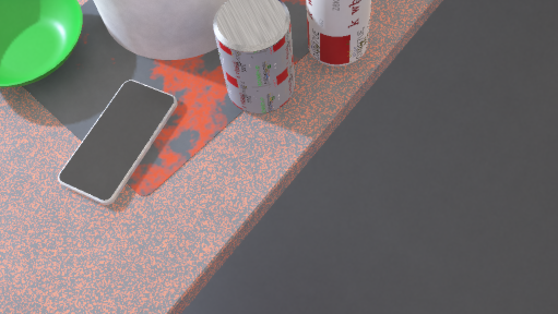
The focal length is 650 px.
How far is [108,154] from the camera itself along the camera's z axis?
68.0cm

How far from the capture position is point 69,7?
770 millimetres

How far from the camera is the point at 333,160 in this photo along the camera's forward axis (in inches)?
66.68

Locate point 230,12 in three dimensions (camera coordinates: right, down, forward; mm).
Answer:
(-47, -138, 631)

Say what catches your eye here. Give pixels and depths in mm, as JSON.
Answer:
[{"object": "can", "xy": [256, 51], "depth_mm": 611}, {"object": "bowl", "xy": [16, 34], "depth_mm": 781}, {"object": "phone", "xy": [117, 142], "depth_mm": 687}]

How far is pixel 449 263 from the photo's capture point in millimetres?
1533

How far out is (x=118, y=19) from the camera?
70.8cm

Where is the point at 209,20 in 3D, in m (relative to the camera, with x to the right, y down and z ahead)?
(-0.076, -0.148, 0.710)

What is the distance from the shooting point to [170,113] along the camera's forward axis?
2.318 ft

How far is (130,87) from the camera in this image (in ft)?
2.371

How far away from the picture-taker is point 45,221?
0.654m
